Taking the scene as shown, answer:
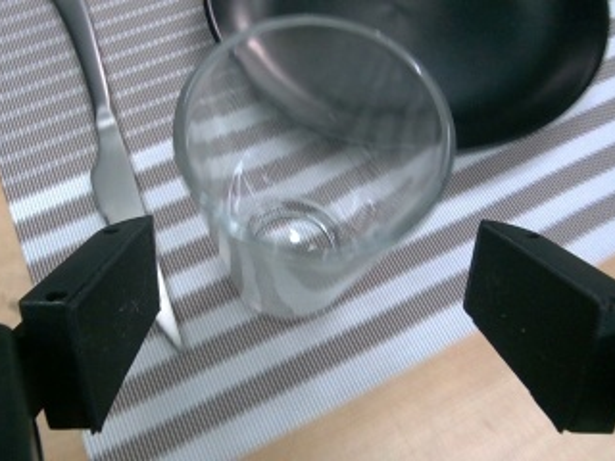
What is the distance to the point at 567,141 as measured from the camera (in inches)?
9.00

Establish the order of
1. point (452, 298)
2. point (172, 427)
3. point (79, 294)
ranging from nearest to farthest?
point (79, 294)
point (172, 427)
point (452, 298)

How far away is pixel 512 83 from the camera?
0.224 meters

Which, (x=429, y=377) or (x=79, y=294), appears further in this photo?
(x=429, y=377)

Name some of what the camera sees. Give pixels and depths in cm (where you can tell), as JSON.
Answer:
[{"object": "clear empty glass", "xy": [314, 162]}, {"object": "black plate", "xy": [485, 58], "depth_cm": 23.3}, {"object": "striped placemat", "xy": [446, 231], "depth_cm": 20.7}, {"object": "knife", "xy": [106, 145], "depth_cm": 20.4}]

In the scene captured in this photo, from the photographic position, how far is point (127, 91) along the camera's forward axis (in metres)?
0.217

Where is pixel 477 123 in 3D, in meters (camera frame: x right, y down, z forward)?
(0.081, -0.051, 0.207)

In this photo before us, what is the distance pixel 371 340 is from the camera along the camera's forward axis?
0.616 ft

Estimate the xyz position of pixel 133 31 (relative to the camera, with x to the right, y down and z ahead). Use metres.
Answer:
(-0.099, -0.114, 0.230)

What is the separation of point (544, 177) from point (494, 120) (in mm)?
42

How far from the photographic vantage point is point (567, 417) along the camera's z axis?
76 millimetres

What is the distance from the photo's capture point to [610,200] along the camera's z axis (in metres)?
0.220

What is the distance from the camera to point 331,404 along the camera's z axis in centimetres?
17.8

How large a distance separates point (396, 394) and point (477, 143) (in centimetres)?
11.8

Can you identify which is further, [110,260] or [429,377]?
[429,377]

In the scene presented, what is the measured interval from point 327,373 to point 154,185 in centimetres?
12.1

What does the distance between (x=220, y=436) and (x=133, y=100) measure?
171 mm

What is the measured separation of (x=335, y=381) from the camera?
0.594 feet
